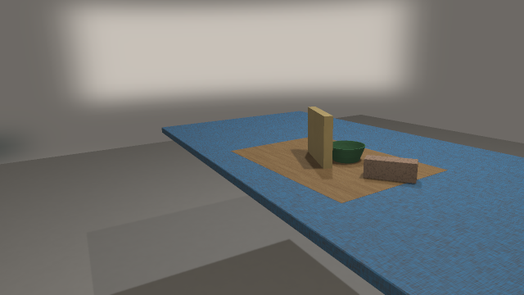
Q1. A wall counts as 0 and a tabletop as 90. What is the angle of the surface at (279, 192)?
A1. 90°

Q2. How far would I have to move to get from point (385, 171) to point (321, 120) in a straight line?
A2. 9.6 inches

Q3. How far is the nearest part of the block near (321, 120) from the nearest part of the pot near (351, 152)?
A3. 0.4 inches

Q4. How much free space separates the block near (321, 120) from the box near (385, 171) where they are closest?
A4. 4.1 inches

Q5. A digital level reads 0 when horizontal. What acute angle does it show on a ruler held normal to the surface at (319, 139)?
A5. 0°

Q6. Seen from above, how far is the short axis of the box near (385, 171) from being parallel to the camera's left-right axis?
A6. 64°

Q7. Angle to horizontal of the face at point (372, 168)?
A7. 90°

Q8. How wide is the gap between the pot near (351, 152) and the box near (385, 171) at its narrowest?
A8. 3.2 inches

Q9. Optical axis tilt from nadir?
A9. 76°

